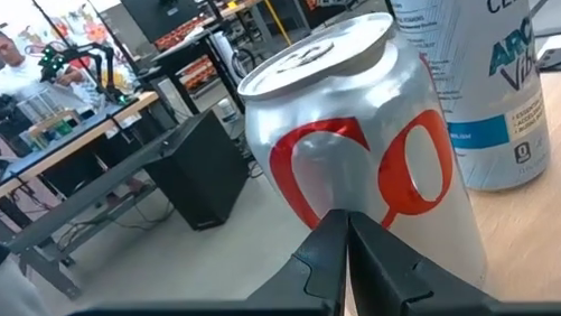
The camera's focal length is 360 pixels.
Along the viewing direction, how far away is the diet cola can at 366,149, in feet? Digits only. 0.3
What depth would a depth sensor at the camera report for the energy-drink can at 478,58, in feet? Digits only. 0.5
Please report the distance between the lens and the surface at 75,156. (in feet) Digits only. 8.8
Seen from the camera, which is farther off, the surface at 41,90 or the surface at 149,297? surface at 41,90
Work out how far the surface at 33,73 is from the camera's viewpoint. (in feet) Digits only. 8.5
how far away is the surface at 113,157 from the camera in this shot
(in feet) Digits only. 8.8
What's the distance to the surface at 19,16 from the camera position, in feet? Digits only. 10.9
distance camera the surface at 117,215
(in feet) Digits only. 8.9
